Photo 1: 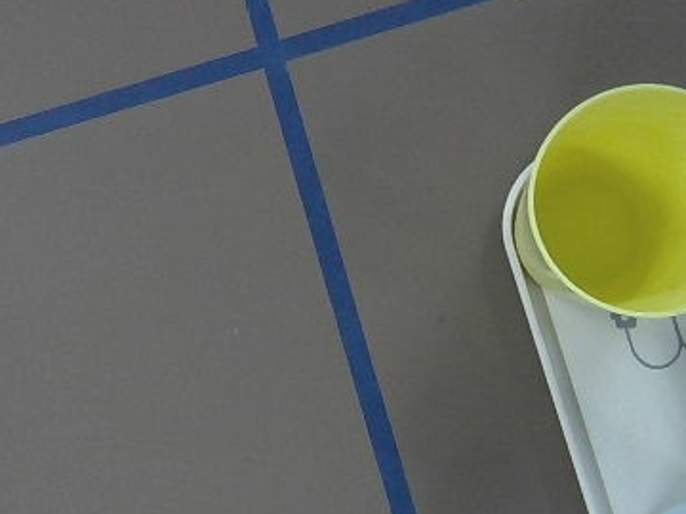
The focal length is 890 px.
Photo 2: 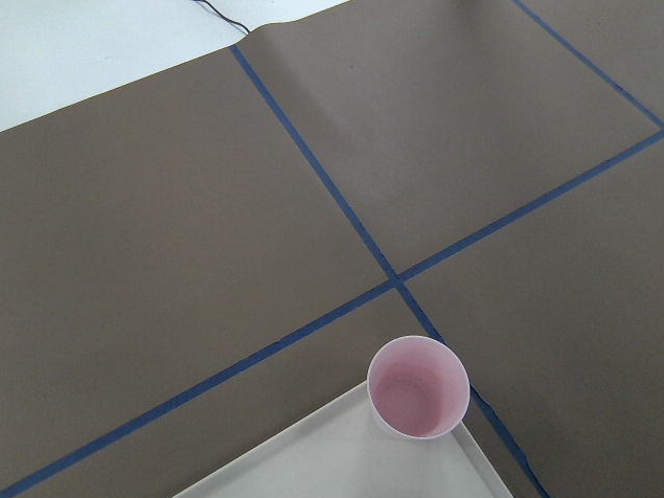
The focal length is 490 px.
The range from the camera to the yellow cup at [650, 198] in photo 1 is 0.367 metres.
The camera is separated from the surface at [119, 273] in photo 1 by 0.378 metres.
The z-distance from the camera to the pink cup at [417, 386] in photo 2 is 0.438 metres.
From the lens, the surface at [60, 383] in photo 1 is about 0.373 metres away.
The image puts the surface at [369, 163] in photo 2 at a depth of 0.562 metres.
